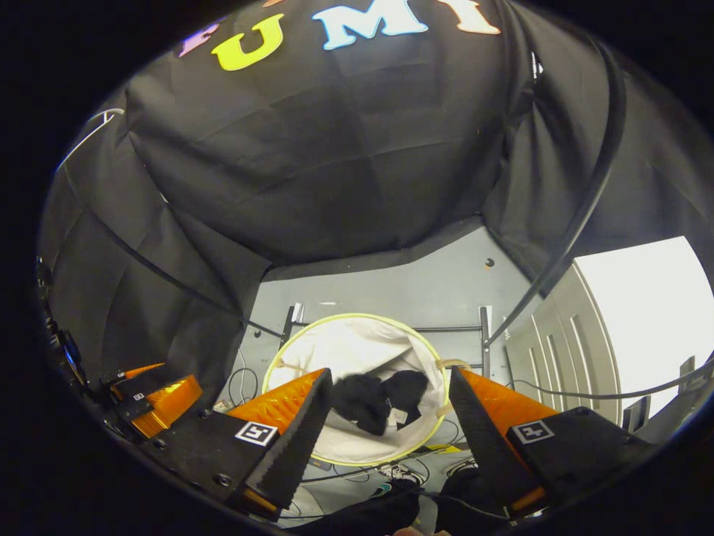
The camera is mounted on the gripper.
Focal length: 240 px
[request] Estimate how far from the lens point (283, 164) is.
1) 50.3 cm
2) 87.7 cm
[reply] 2) 87.7 cm
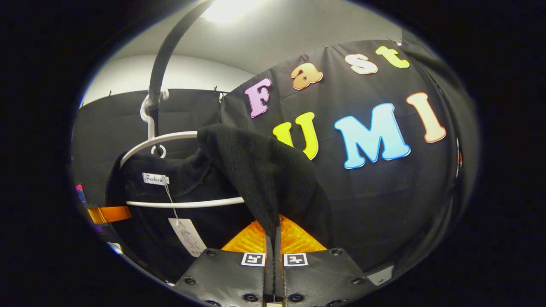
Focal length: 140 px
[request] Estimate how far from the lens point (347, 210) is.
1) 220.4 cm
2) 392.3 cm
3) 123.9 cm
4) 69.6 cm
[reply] 4) 69.6 cm
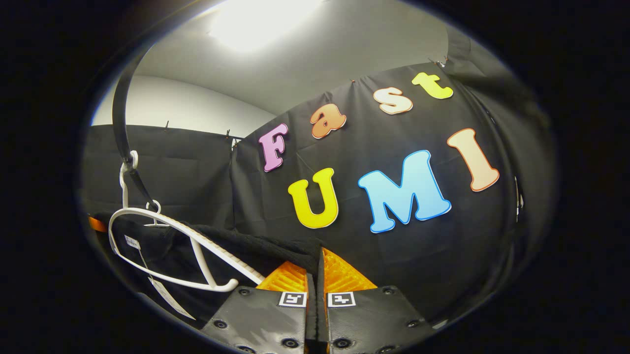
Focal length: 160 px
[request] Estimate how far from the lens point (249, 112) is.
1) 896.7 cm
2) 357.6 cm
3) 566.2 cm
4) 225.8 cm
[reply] 4) 225.8 cm
